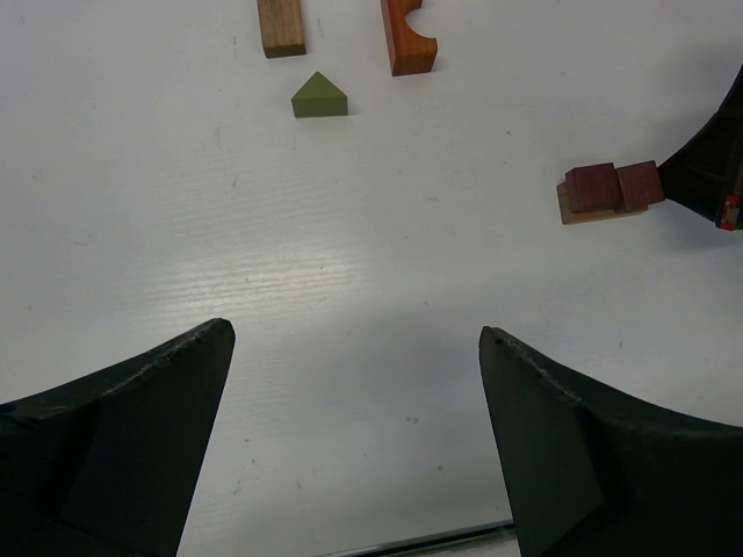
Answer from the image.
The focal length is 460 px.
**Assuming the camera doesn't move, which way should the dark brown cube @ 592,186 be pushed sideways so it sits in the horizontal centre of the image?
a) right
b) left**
b

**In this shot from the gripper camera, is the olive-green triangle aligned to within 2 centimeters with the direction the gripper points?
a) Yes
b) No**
b

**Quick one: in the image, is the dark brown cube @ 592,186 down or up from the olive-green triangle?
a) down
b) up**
a

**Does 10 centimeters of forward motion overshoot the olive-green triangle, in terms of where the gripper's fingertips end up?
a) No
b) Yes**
a

